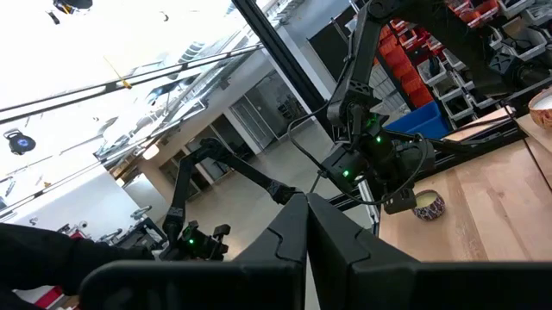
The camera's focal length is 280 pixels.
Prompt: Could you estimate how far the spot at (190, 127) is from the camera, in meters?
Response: The camera is 5.741 meters from the spot at (190, 127).

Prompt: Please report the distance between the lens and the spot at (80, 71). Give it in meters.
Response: I'd say 3.324 meters.

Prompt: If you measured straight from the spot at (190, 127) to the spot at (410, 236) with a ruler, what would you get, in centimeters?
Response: About 563.6 centimeters apart.

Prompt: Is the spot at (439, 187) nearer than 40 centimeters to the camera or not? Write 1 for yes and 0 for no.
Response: 0

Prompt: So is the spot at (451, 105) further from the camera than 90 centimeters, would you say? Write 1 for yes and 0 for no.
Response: 1

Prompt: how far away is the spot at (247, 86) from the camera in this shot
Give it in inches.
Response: The spot at (247, 86) sits about 225.1 inches away.

